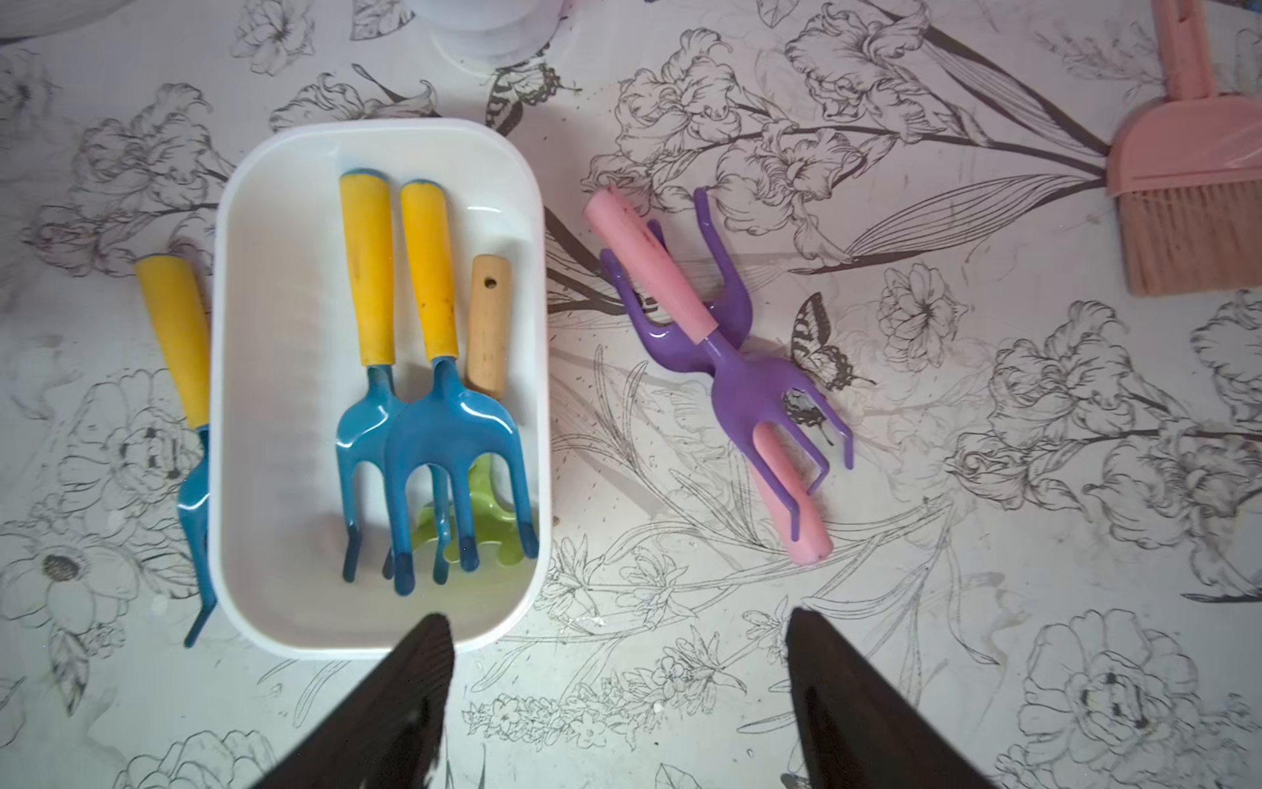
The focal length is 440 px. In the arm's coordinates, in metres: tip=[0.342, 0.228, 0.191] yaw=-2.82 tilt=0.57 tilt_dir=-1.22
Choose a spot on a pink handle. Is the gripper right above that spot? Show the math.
Pink handle: pixel (611, 215)
Spot straight below the gripper: (626, 508)
Offset right in the image ≈ -0.010 m
Offset up in the image ≈ 0.157 m
Image right, in the arm's axes = (cos(yaw), sin(yaw)) = (cos(-2.82), sin(-2.82)) = (-0.949, -0.316)
Image up, in the arm's axes = (-sin(yaw), cos(yaw)) = (0.316, -0.949)
Move = offset right × image right + offset up × image up = -0.010 × (-0.949, -0.316) + 0.157 × (0.316, -0.949) = (0.059, -0.146) m
Goal = tip + move = (0.342, 0.228) + (0.059, -0.146) = (0.401, 0.082) m
Distance to move = √(0.059² + (-0.146)²) = 0.157 m
Lined up (within 0.02 m)? 0.157 ≥ 0.02, so no
